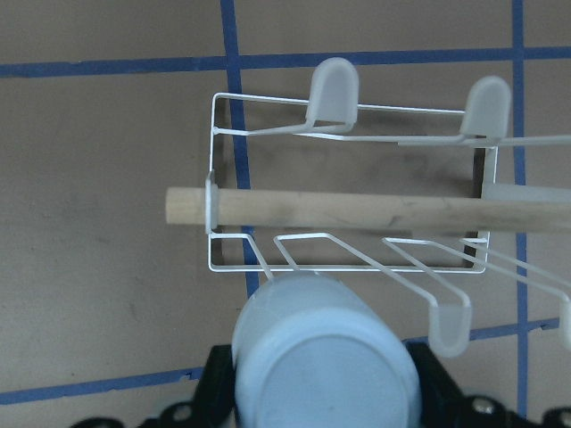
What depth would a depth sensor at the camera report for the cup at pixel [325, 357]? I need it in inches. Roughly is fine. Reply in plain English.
Depth: 5 in.
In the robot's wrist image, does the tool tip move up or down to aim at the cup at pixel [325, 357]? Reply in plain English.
The gripper should go up.
